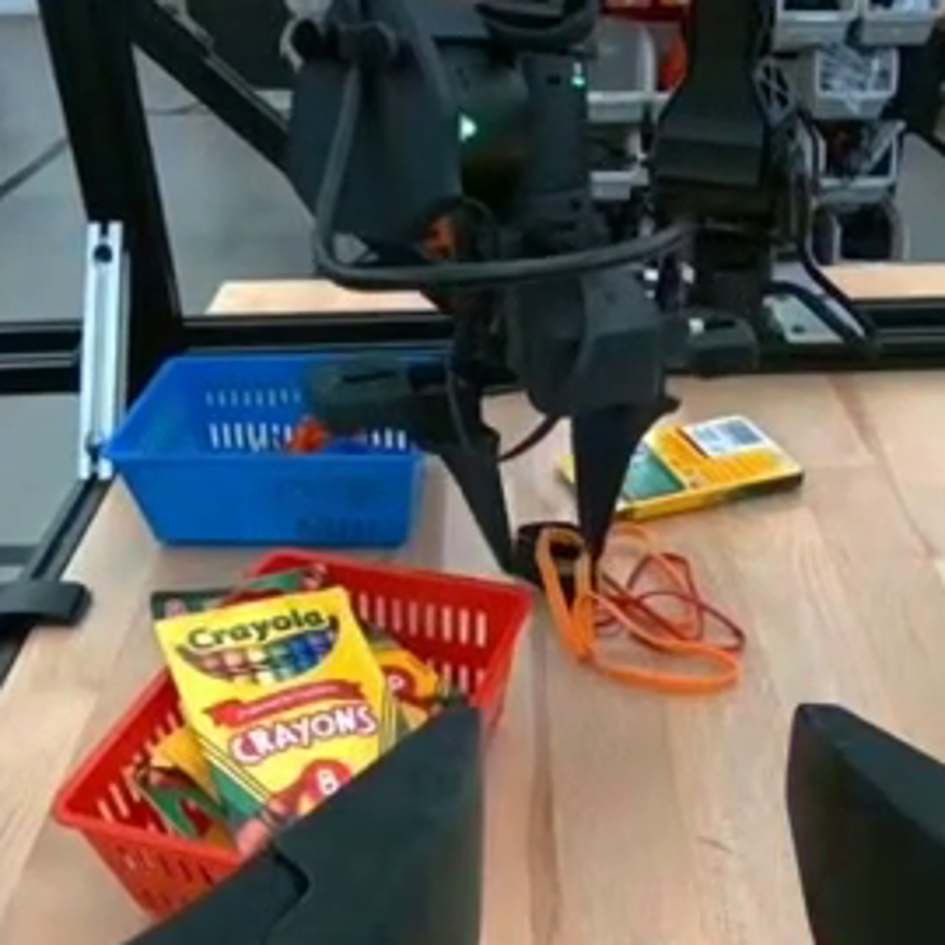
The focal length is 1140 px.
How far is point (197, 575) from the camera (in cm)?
54.4
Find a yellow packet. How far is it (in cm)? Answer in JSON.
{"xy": [274, 670], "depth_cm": 39.4}
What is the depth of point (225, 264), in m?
3.059
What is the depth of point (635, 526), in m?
0.568
